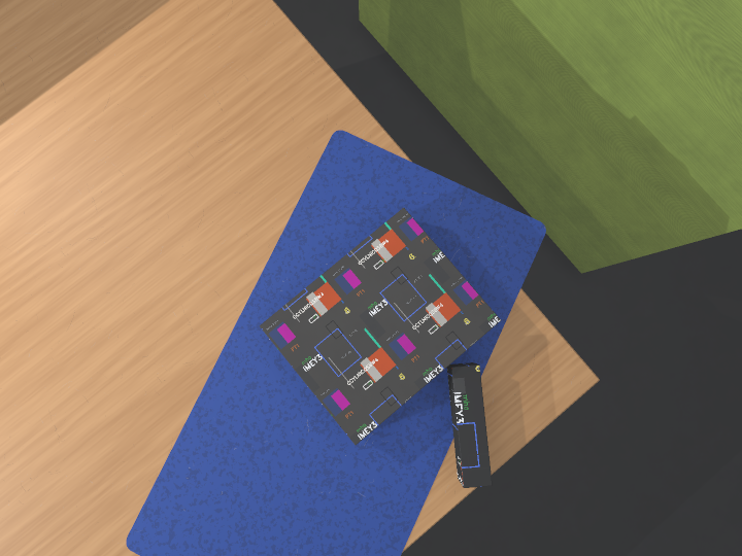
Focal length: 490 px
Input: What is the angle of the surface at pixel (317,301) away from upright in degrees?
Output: 90
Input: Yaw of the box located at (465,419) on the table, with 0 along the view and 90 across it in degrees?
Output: 5
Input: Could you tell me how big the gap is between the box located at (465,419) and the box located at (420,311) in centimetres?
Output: 0.5
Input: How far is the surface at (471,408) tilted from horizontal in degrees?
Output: 0
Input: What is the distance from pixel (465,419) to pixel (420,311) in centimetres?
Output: 13.2
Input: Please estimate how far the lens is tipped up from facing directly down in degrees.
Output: 6
